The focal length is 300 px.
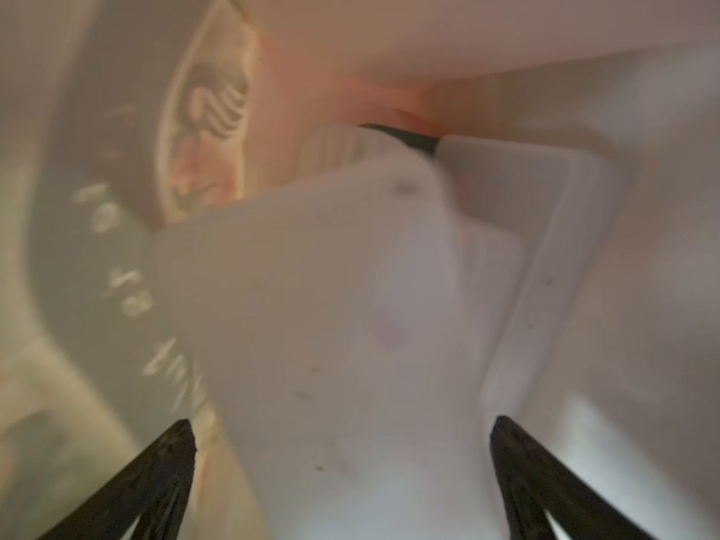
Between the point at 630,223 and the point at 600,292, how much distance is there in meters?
0.025

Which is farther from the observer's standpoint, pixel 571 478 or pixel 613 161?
pixel 613 161

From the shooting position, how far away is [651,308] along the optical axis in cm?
11.1

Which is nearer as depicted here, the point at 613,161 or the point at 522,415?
the point at 613,161

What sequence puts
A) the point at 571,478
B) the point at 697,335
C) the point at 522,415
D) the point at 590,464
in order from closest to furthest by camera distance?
1. the point at 571,478
2. the point at 697,335
3. the point at 590,464
4. the point at 522,415

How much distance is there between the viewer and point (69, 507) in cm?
10.5

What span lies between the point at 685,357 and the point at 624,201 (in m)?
0.051

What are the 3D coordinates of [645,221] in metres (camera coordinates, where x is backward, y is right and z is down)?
(-0.113, 0.099, -0.016)

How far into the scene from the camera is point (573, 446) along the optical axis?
0.129 m

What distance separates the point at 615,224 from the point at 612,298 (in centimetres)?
2.6

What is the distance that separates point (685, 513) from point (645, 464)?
13 mm

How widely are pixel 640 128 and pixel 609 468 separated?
4.56 inches

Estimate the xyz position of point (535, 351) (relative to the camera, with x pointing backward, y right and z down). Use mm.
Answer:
(-142, 78, 34)

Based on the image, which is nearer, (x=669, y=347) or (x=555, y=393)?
(x=669, y=347)

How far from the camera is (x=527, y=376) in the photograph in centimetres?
14.5

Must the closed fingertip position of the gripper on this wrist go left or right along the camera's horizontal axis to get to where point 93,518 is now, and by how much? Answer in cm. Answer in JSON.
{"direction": "left", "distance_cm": 4.8}

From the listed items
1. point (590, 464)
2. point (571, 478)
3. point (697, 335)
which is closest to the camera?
point (571, 478)

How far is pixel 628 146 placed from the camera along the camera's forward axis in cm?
11.7

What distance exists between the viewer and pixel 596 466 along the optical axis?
12.3 cm

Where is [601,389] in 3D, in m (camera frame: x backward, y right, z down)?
(-0.123, 0.091, 0.042)

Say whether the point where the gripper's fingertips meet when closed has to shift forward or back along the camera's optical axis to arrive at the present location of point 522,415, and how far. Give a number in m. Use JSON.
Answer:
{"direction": "forward", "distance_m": 0.051}

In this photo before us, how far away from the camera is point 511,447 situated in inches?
3.49

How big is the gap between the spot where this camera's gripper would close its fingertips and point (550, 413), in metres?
0.097

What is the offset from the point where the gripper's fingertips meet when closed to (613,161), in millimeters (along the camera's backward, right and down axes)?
(-25, 102, -87)

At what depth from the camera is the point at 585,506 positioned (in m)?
0.067

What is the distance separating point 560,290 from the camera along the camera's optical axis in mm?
135

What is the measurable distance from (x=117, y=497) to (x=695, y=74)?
7.71 inches
